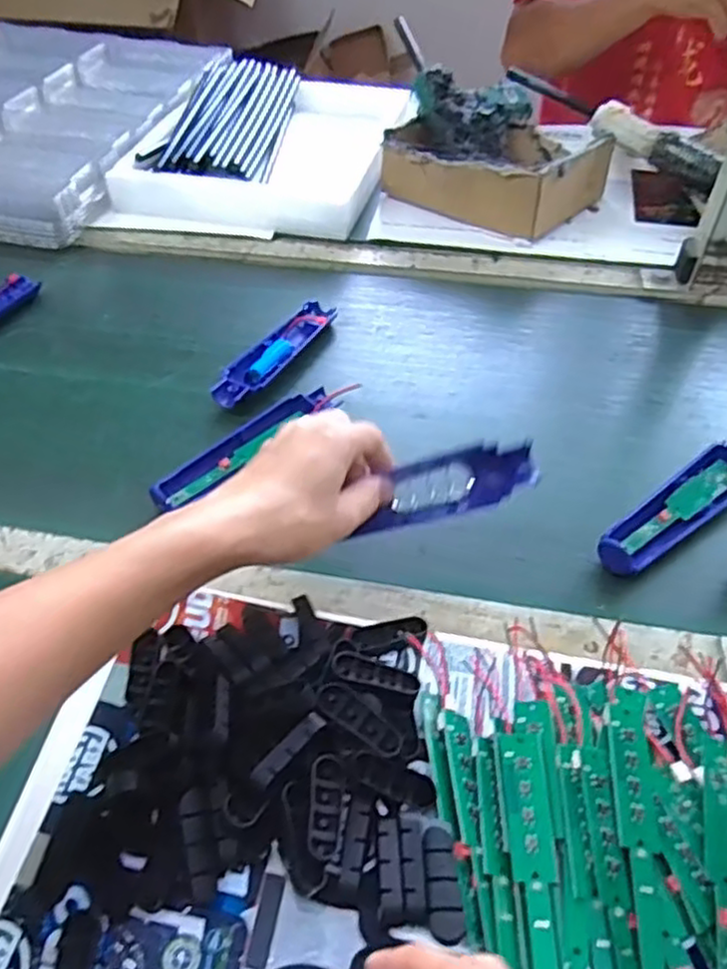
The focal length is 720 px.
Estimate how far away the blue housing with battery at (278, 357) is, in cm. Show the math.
Edges: (217, 404), (333, 309)
Actual size ≈ 13.6 cm
Size in the image = √((333 − 217)² + (404 − 309)²) = 150 px
Distance from the camera = focal length × actual size / size in the image = 720 × 13.6 / 150 = 65.3 cm
